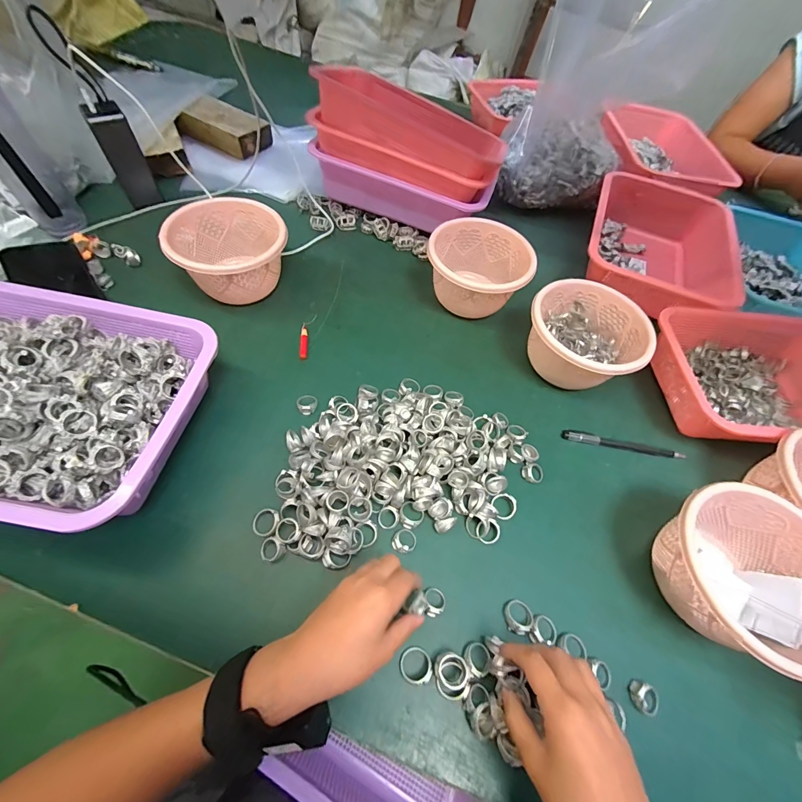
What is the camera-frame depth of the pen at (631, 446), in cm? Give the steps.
Edges: (561, 434), (684, 455)
Physical size across the view ~ 15.6 cm
Size in the image = sqrt((684 - 561)**2 + (455 - 434)**2) = 125 px
Focal length ~ 350 px
Depth = focal length * physical size / size in the image = 350 * 15.6 / 125 = 43.7 cm
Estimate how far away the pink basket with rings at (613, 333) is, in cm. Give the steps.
Edges: (528, 335), (656, 335)
Physical size across the view ~ 17.1 cm
Size in the image = 656 - 528 = 128 px
Depth = focal length * physical size / size in the image = 350 * 17.1 / 128 = 46.8 cm
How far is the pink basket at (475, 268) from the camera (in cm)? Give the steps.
Edges: (428, 258), (537, 258)
Physical size across the view ~ 16.0 cm
Size in the image = 537 - 428 = 109 px
Depth = focal length * physical size / size in the image = 350 * 16.0 / 109 = 51.4 cm
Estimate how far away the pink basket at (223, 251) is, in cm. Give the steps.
Edges: (158, 240), (287, 240)
Physical size across the view ~ 17.9 cm
Size in the image = 287 - 158 = 129 px
Depth = focal length * physical size / size in the image = 350 * 17.9 / 129 = 48.6 cm
